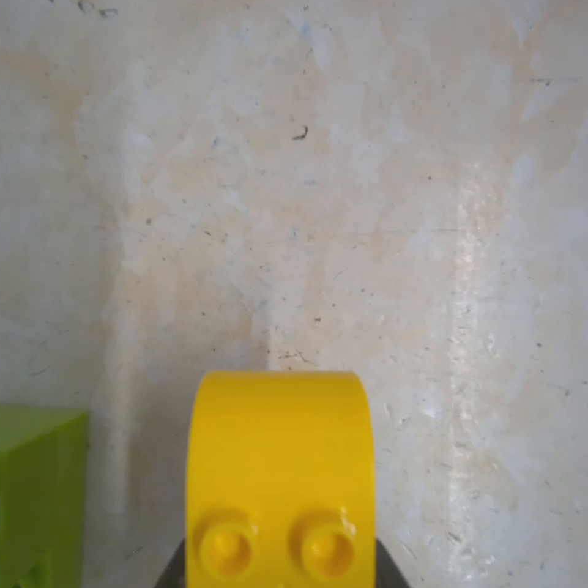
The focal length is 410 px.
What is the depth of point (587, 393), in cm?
12.2
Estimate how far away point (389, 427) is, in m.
0.122
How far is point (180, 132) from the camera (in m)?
0.120
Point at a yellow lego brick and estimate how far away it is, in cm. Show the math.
Location: (281, 437)
Endpoints: (186, 517), (374, 517)
Apparent size = 374 - 186 = 188 px
Real size: about 2.9 cm
Distance from the camera = focal length * real size / apparent size = 410 * 2.9 / 188 = 6.3 cm
